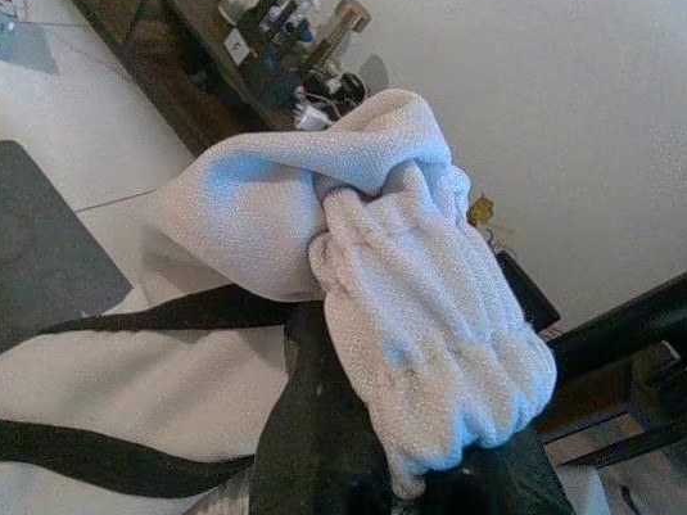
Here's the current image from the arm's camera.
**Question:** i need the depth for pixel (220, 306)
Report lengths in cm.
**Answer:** 11.2 cm

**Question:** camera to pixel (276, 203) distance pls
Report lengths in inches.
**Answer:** 3.4 in

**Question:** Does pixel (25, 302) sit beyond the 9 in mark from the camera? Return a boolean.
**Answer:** True

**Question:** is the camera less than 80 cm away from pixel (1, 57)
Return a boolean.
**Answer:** False

